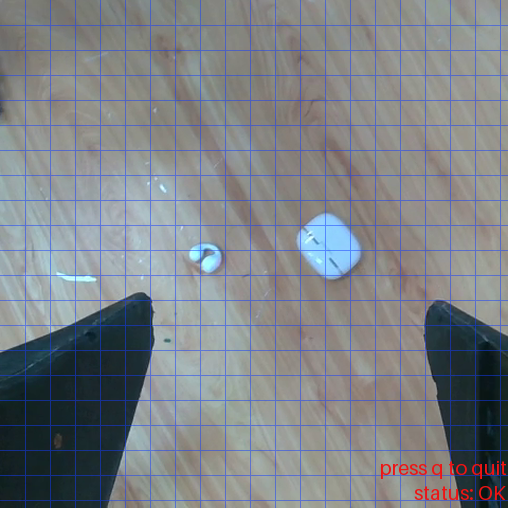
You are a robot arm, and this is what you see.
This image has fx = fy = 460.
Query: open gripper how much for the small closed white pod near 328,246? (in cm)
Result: 4.5
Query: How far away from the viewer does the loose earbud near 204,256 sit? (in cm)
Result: 39.7
